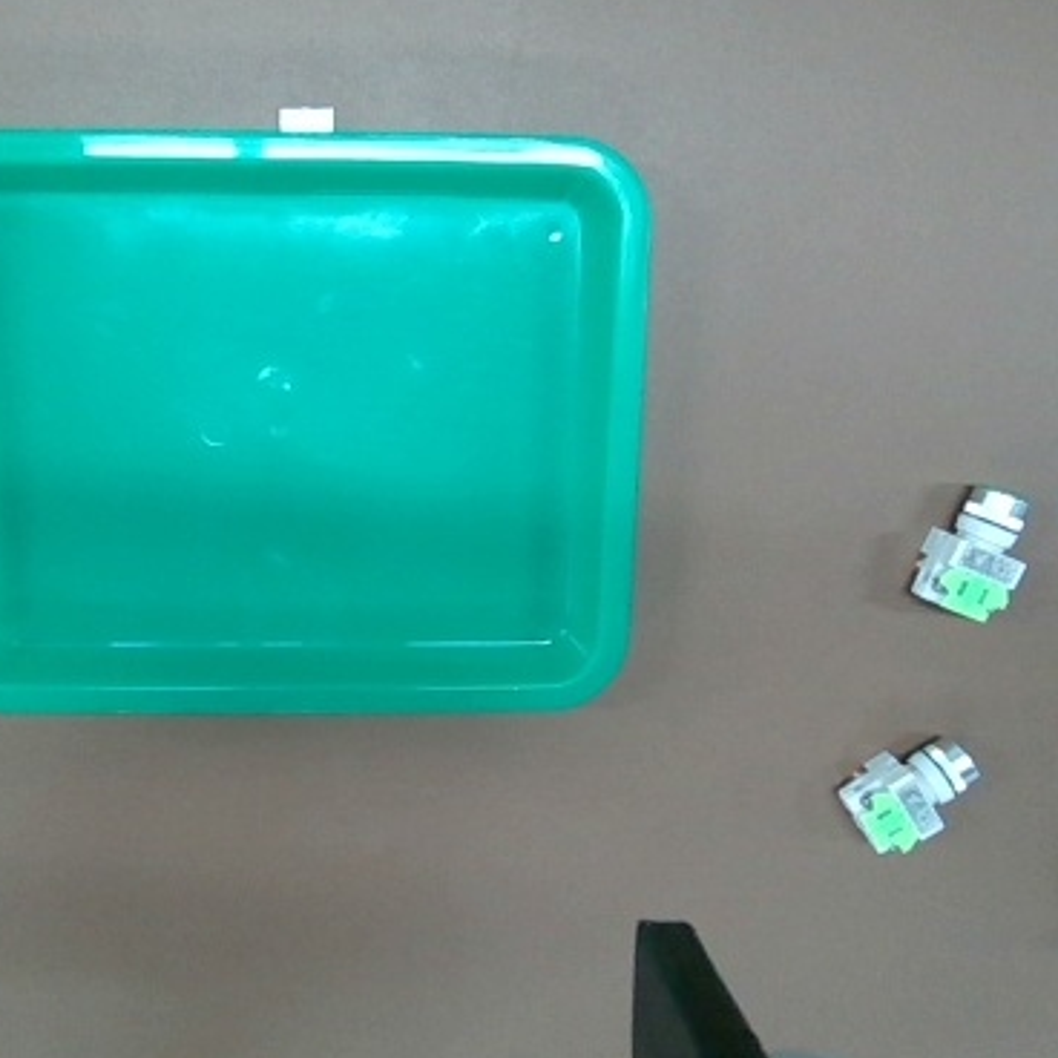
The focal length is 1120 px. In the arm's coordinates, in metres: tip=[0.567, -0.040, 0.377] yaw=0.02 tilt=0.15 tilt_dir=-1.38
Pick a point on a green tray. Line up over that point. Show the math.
Green tray: at (271, 418)
Spot straight below the gripper: (337, 470)
Error right in the picture ≈ -0.030 m
Error up in the picture ≈ 0.027 m
Picture right, in the arm's axes = (cos(yaw), sin(yaw)) = (cos(0.02), sin(0.02)) = (1.000, 0.020)
Picture up, in the arm's axes = (-sin(yaw), cos(yaw)) = (-0.020, 1.000)
Move = error right * picture right + error up * picture up = -0.030 * (1.000, 0.020) + 0.027 * (-0.020, 1.000) = (-0.031, 0.026) m
New position = tip + move = (0.567, -0.040) + (-0.031, 0.026) = (0.536, -0.014) m
Distance to move = sqrt((-0.031)^2 + 0.026^2) = 0.040 m
Lined up before moving (within 0.02 m)? 0.040 >= 0.02, so no
